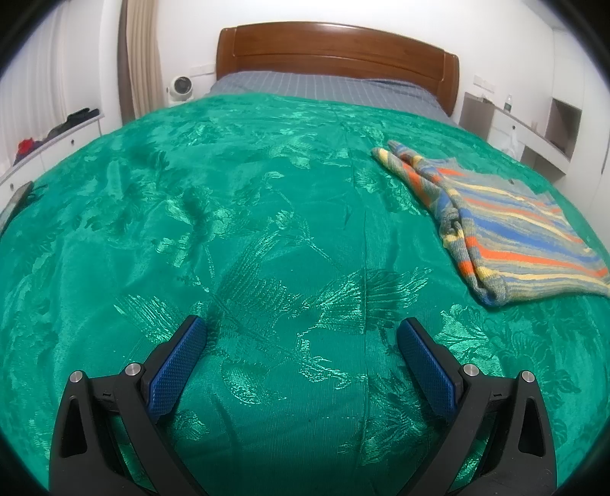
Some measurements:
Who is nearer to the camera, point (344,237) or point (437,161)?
point (344,237)
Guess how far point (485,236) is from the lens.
12 cm
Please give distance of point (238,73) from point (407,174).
161 cm
